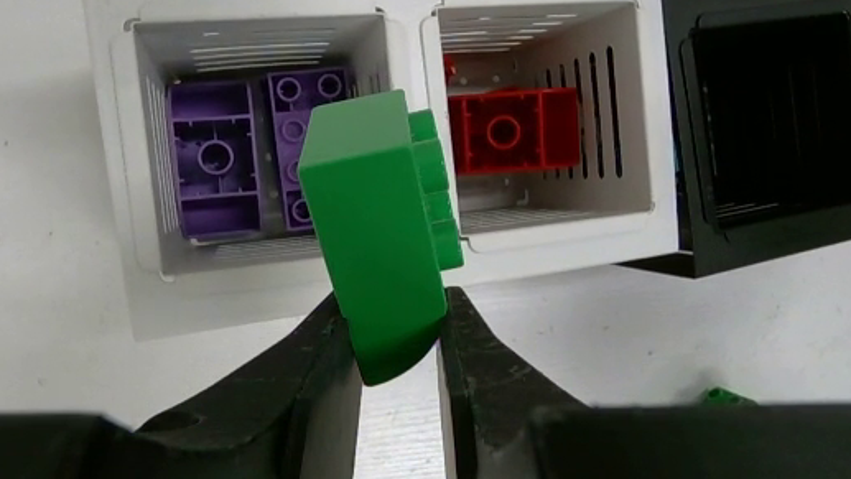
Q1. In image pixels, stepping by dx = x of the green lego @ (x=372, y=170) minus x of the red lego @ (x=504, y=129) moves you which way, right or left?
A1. left

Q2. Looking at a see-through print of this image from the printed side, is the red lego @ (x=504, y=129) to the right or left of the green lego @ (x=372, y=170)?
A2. right

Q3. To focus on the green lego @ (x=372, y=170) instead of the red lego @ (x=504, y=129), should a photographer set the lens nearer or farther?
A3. nearer

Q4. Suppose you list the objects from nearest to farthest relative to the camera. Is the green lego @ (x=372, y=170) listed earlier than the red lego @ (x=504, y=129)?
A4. yes

